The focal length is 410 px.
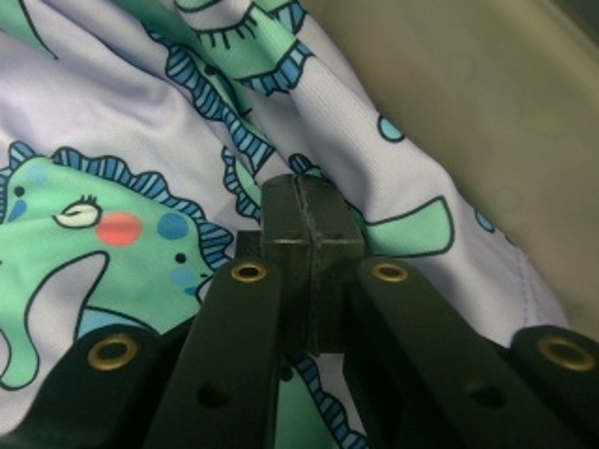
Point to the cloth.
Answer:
[102, 141]

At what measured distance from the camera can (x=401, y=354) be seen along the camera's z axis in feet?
0.20

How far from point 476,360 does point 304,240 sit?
0.04 metres

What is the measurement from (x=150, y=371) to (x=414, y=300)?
0.04 meters

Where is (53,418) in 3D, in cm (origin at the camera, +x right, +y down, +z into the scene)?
(-3.1, 2.4, 4.8)

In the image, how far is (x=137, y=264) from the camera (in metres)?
0.13

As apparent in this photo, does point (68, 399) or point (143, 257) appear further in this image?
point (143, 257)

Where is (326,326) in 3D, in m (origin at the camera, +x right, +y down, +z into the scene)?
(0.006, 0.022, 0.090)

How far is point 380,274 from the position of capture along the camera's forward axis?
8.1 cm

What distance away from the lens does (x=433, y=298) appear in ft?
0.24

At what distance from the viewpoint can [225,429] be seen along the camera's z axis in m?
0.05

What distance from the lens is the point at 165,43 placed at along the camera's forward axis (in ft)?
0.40

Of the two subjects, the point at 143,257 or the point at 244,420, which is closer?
the point at 244,420

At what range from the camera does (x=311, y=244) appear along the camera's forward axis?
8.5cm

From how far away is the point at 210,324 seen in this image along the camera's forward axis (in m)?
0.06

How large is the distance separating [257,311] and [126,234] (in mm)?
83

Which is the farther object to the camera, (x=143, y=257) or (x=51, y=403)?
(x=143, y=257)

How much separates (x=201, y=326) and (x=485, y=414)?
0.04 m
